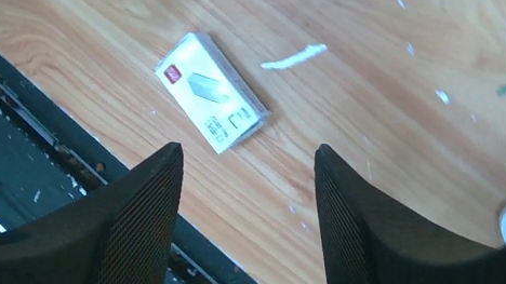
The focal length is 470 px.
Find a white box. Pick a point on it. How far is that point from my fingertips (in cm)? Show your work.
Where the fingertips would meet: pixel (247, 152), depth ≈ 14.9 cm
White box: pixel (201, 80), depth ≈ 22.8 cm
Ahead = object depth − fingertip depth = 22.8 − 14.9 = 7.9 cm
Right of the fingertips ≈ -2.5 cm
Down from the fingertips ≈ -2.5 cm
Straight-line distance = √(ahead² + right² + down²) = √(7.9² + (-2.5)² + (-2.5)²) = 8.7 cm
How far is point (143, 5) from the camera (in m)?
0.254
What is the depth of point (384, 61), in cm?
21.6
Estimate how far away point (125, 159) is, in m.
0.268
